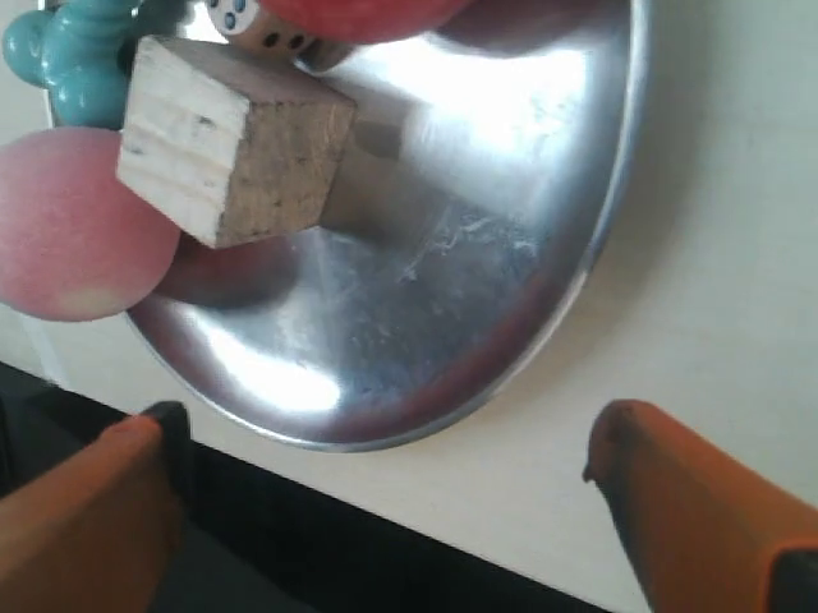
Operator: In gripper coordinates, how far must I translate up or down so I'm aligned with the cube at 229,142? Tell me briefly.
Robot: You'd move 45 mm up.
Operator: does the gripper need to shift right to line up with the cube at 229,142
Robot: nope
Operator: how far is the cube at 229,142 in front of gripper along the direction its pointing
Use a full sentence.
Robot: The forward distance from the fingertips along the tool axis to the cube at 229,142 is 89 mm.
